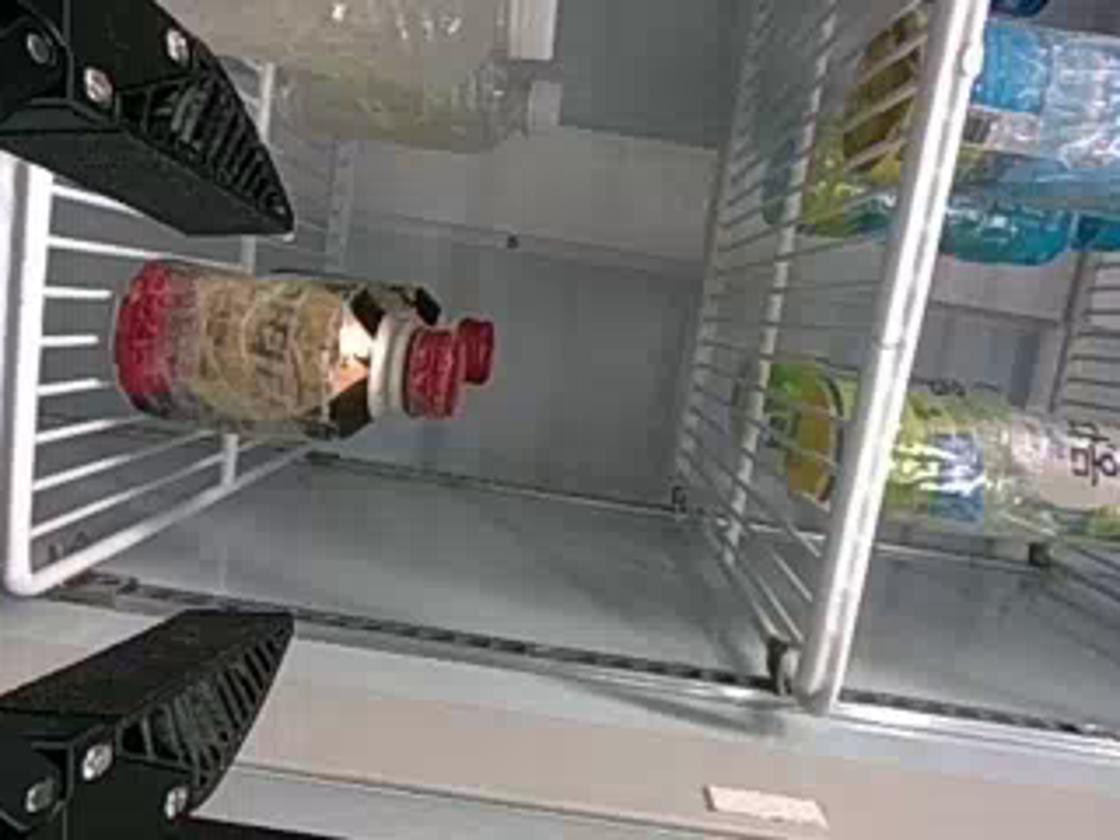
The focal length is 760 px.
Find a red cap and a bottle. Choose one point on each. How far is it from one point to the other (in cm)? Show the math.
Red cap: at (439, 351), depth ~ 30.6 cm
Bottle: at (274, 358), depth ~ 29.0 cm
Difference in the image plane ~ 6.1 cm
Depth difference = 30.6 - 29.0 = 1.6 cm
Distance = sqrt(difference in the image plane**2 + depth difference**2) = sqrt(6.1**2 + 1.6**2) = 6.3 cm
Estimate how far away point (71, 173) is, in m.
0.146
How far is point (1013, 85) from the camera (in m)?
0.276
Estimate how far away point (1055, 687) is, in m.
0.352
